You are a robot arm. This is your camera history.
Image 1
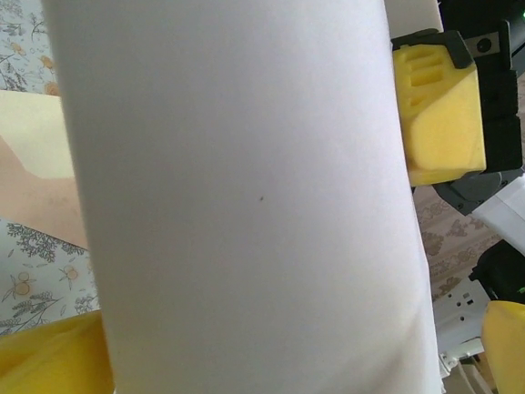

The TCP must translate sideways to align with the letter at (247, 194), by 1.1cm to the left.
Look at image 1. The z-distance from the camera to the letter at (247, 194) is 6.6cm.
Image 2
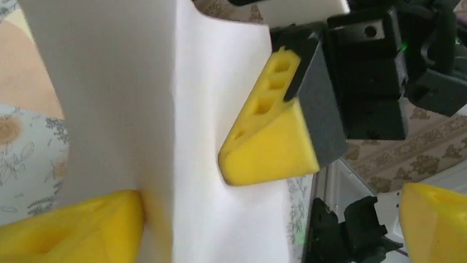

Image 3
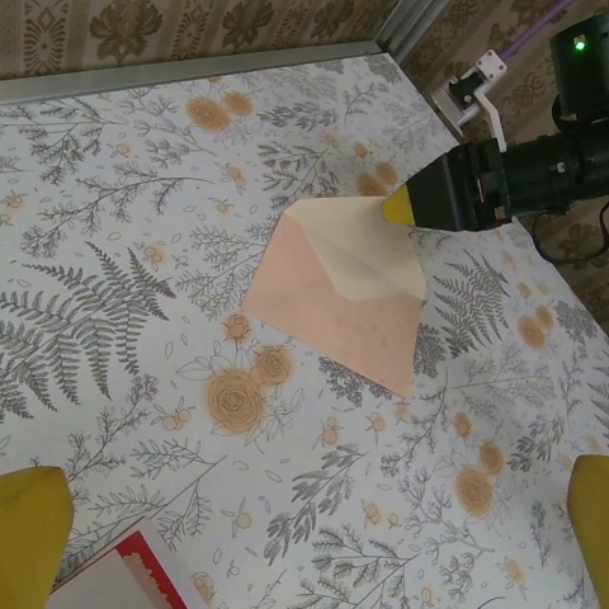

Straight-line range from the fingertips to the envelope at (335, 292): 34.3cm.
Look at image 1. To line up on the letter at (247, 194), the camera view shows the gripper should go up.
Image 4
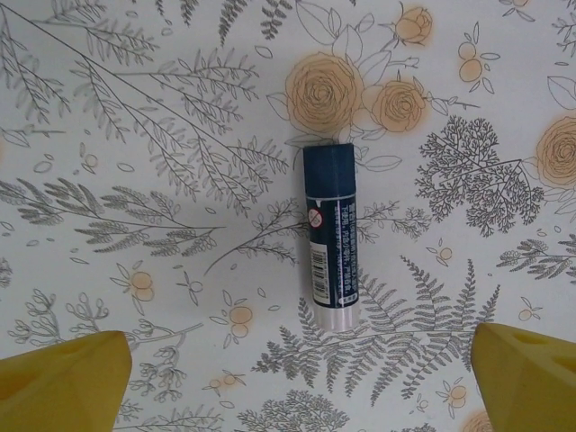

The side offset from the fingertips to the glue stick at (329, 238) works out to 1.7cm to the right.
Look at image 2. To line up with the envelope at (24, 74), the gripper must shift left.
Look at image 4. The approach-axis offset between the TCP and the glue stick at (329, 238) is 8.0cm.
